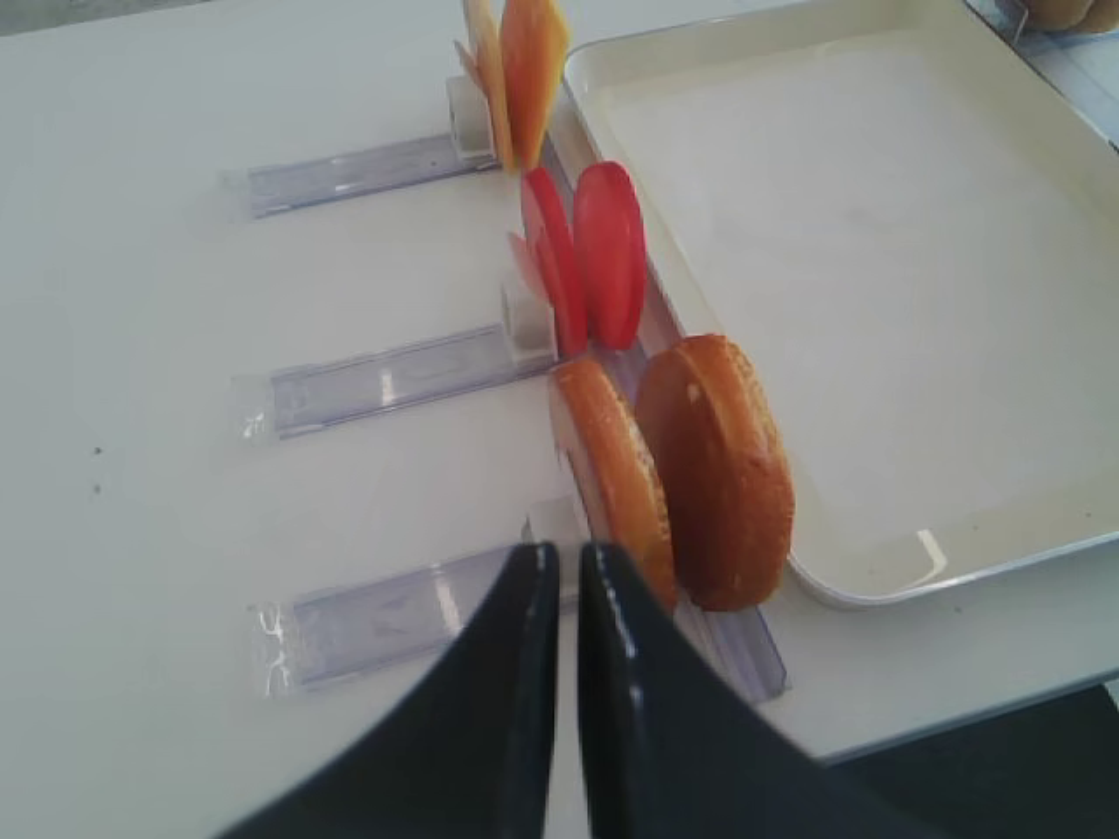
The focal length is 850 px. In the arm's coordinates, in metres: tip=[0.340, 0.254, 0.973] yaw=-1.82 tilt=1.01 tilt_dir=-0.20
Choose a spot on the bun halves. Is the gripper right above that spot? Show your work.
Bun halves: pixel (674, 471)
Going straight down, the gripper lands at: (610, 833)
Gap right in the image ≈ 0.028 m
Gap up in the image ≈ 0.104 m
Image right, in the arm's axes = (cos(yaw), sin(yaw)) = (cos(-1.82), sin(-1.82)) = (-0.247, -0.969)
Image up, in the arm's axes = (-sin(yaw), cos(yaw)) = (0.969, -0.247)
Move = gap right × image right + gap up × image up = 0.028 × (-0.247, -0.969) + 0.104 × (0.969, -0.247) = (0.094, -0.053) m
Target = tip + move = (0.340, 0.254) + (0.094, -0.053) = (0.434, 0.201) m
Distance to move = √(0.094² + (-0.053)²) = 0.108 m
Lined up (within 0.02 m)? 0.108 ≥ 0.02, so no
